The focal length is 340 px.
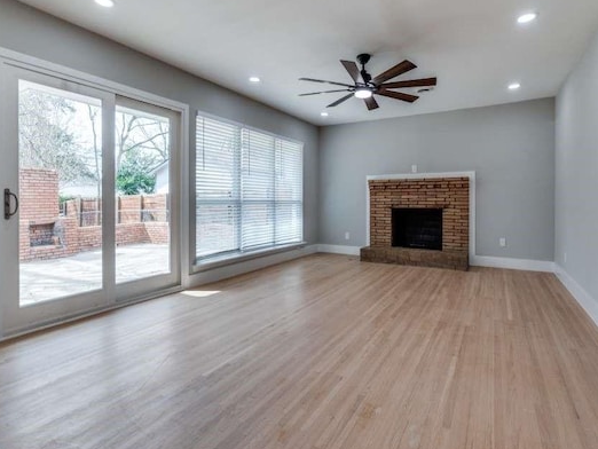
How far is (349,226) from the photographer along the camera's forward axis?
6963 millimetres

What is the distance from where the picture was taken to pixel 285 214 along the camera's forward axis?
639 cm

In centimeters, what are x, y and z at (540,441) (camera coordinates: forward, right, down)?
(156, 110, 99)

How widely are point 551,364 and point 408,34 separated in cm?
298

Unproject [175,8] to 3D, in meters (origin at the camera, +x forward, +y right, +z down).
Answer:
(2.88, -1.03, -1.81)

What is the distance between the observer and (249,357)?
8.02ft

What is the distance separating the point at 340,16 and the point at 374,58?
39.5 inches

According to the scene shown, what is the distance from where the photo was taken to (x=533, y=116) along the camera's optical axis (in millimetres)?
5206

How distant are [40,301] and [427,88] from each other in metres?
4.93

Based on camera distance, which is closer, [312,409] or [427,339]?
[312,409]

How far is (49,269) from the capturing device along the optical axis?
311 cm

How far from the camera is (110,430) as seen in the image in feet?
5.58

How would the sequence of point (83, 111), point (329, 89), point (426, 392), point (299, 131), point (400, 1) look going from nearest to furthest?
point (426, 392) < point (400, 1) < point (83, 111) < point (329, 89) < point (299, 131)

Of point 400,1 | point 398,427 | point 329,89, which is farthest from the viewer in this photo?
point 329,89

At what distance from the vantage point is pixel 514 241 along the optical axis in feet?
17.8

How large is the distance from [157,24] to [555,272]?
236 inches

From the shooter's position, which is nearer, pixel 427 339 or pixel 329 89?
pixel 427 339

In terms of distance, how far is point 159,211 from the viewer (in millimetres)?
4087

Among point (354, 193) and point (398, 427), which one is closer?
point (398, 427)

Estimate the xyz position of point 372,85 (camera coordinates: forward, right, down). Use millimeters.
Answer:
(3659, 802, -1505)

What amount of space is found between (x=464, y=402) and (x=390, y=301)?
188 cm

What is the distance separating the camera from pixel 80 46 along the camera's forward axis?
3215 mm

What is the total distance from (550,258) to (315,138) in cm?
465
